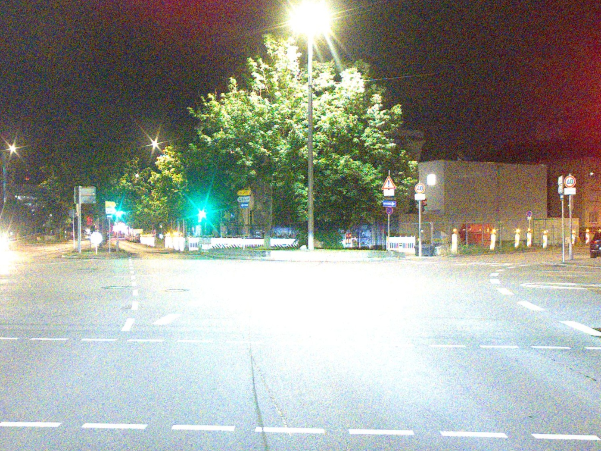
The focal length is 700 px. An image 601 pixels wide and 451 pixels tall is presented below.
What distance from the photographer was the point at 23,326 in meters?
11.0

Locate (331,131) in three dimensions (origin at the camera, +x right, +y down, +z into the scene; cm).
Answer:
(209, -614, 4814)

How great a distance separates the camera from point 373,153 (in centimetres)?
4294

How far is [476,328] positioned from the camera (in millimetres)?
11137

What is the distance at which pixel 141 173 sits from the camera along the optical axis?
192 feet

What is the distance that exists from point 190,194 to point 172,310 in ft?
141

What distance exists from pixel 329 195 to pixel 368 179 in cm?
261

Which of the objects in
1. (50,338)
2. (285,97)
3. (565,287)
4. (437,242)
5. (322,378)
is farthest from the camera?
(437,242)

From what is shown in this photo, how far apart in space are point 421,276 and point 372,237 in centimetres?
3584

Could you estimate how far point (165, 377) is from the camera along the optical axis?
731 centimetres

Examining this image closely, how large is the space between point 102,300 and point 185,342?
639cm

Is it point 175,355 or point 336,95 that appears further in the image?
point 336,95

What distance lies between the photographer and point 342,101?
4249 centimetres

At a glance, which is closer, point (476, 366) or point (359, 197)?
point (476, 366)

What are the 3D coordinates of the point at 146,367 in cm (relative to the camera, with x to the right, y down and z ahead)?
(-174, 152, 776)

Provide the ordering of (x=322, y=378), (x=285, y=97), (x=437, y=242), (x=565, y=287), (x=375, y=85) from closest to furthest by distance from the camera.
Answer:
(x=322, y=378) → (x=565, y=287) → (x=285, y=97) → (x=375, y=85) → (x=437, y=242)

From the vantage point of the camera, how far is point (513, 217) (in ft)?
264

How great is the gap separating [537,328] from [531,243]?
47.6 m

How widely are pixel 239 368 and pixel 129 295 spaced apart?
9.38 metres

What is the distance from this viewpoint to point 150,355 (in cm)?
855

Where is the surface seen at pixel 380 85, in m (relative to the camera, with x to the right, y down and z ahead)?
(5.33, -8.98, 47.08)

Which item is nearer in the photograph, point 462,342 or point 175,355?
point 175,355

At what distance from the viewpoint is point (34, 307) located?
45.2ft
